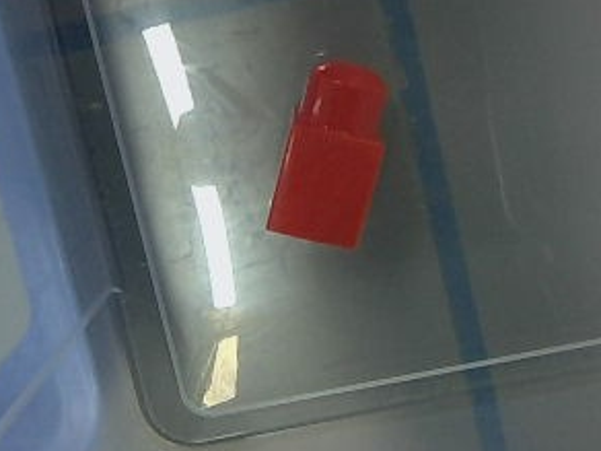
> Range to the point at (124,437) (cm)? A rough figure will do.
Estimated at 36 centimeters.
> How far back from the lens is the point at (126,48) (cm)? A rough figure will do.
Approximately 33 centimeters.
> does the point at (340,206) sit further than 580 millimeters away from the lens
no
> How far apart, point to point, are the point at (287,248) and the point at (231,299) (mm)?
It comes to 29 millimeters.
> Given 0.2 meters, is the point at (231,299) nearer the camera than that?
no
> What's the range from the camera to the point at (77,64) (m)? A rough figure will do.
Estimated at 0.33 meters.
